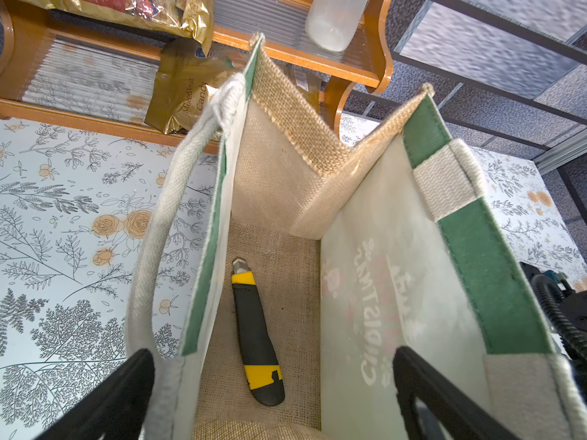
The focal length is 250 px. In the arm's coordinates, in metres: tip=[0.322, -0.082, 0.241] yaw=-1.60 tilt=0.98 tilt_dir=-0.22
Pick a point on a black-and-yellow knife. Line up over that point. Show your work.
Black-and-yellow knife: pixel (263, 370)
Going straight down, the gripper lands at: (219, 357)
Error right in the image ~ 0.047 m
Error up in the image ~ -0.012 m
Image right, in the arm's axes = (cos(yaw), sin(yaw)) = (cos(-1.60), sin(-1.60)) = (-0.029, -1.000)
Image up, in the arm's axes = (-sin(yaw), cos(yaw)) = (1.000, -0.029)
Move = error right * image right + error up * image up = 0.047 * (-0.029, -1.000) + (-0.012) * (1.000, -0.029) = (-0.013, -0.047) m
New position = tip + move = (0.322, -0.082) + (-0.013, -0.047) = (0.309, -0.129) m
Distance to move = sqrt((-0.013)**2 + (-0.047)**2) = 0.049 m
Lined up to begin with (within 0.02 m)? 0.049 >= 0.02, so no
